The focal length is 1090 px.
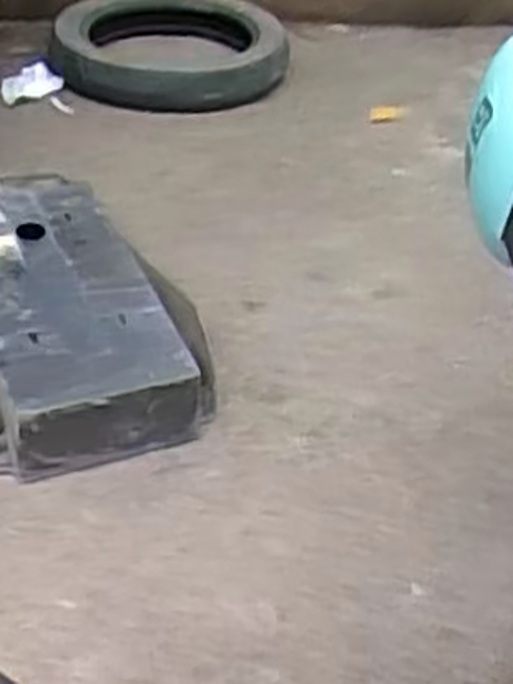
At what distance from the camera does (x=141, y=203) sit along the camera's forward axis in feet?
4.34

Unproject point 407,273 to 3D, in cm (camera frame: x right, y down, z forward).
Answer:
(16.9, -7.6, 122.8)

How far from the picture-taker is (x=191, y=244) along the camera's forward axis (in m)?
1.25

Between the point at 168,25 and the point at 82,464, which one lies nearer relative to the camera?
the point at 82,464

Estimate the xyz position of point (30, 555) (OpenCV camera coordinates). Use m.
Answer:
(-0.180, 0.170, 0.854)

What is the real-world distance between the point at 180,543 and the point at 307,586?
0.368 feet

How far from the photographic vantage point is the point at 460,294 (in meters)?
1.19

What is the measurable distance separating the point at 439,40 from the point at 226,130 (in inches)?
19.17

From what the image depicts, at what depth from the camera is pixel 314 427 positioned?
100.5 cm

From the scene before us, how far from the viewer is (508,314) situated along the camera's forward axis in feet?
3.81

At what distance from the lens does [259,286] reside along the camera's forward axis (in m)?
1.20

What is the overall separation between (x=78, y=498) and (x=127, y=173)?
0.58m

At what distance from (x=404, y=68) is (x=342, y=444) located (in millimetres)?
866

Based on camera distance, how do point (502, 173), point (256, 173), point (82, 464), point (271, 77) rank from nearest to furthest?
point (502, 173)
point (82, 464)
point (256, 173)
point (271, 77)

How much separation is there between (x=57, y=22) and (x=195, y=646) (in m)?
1.19

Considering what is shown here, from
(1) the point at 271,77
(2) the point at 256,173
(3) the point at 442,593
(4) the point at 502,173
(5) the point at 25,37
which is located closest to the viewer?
(4) the point at 502,173

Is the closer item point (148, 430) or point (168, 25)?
point (148, 430)

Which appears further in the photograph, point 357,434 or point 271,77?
point 271,77

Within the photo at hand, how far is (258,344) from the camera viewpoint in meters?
1.10

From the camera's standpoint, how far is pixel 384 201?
4.491ft

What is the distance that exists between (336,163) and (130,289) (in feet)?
1.62

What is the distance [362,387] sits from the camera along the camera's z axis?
1.06 meters

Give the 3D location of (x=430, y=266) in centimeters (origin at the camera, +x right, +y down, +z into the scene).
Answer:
(19.7, -8.4, 124.1)
